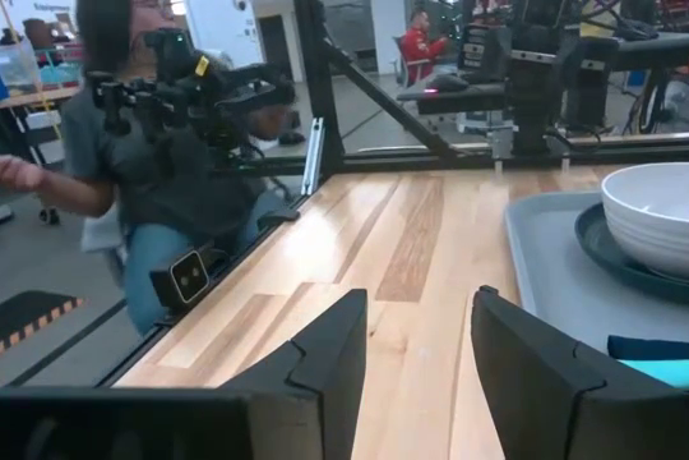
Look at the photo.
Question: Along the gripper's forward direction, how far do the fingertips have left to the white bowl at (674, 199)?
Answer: About 12.0 in.

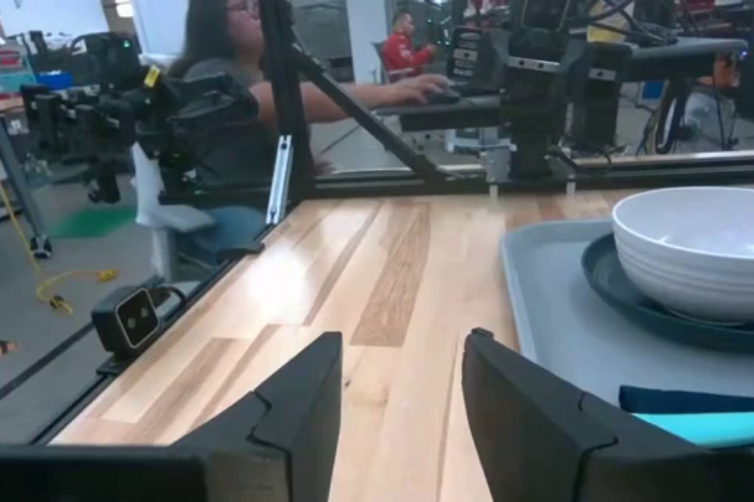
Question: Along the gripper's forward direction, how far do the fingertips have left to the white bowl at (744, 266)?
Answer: About 7.4 in.

